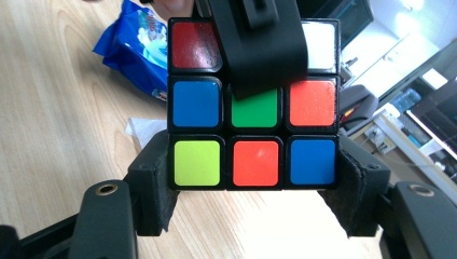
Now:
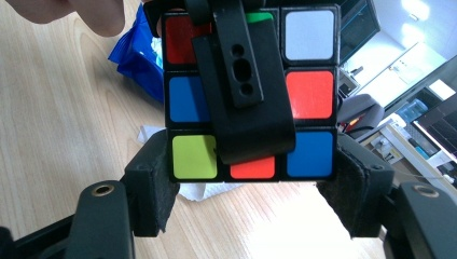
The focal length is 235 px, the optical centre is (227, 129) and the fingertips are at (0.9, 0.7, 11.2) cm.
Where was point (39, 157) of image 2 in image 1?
[22, 149]
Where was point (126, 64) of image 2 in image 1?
[112, 56]
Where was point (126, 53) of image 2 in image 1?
[111, 45]
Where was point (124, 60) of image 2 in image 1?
[110, 53]
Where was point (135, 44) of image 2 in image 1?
[120, 36]
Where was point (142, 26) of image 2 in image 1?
[128, 17]
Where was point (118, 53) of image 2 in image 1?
[103, 45]
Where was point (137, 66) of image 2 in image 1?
[123, 58]
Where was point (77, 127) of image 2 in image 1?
[62, 120]
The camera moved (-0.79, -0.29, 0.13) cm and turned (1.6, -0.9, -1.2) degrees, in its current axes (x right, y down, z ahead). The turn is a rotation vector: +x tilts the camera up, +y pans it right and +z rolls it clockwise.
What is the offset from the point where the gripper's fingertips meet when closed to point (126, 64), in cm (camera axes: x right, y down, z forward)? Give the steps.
Same point in image 1: (112, 56)
Lens distortion: small
Corrected for the turn = (112, 56) rotated by (-1.6, 0.9, 1.2) degrees = (119, 61)
Disparity in x = 119 - 126 = -7 px, too small to triangulate
Depth ~ 22.1 cm
Right of the camera = (x - centre x) * depth / focal length = (126 - 227) * 22.1 / 235 = -9.5 cm
Down from the camera = (y - centre y) * depth / focal length = (64 - 129) * 22.1 / 235 = -6.1 cm
From the fingertips = (right, down, depth) - fingertips = (-9.5, -6.1, 22.1) - (0.9, 0.7, 11.2) = (-10.4, -6.8, 10.9) cm
Would closing now pinch that exact spot? no
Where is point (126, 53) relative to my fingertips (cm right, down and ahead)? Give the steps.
Same point in image 1: (111, 45)
Lens distortion: small
Corrected for the turn = (111, 45) rotated by (-1.6, 0.9, 1.2) degrees = (118, 51)
Disparity in x = 118 - 126 = -8 px, too small to triangulate
Depth ~ 22.0 cm
Right of the camera = (x - centre x) * depth / focal length = (126 - 227) * 22.0 / 235 = -9.5 cm
Down from the camera = (y - centre y) * depth / focal length = (53 - 129) * 22.0 / 235 = -7.1 cm
From the fingertips = (right, down, depth) - fingertips = (-9.5, -7.1, 22.0) - (0.9, 0.7, 11.2) = (-10.4, -7.8, 10.8) cm
Would closing now pinch that exact spot? no
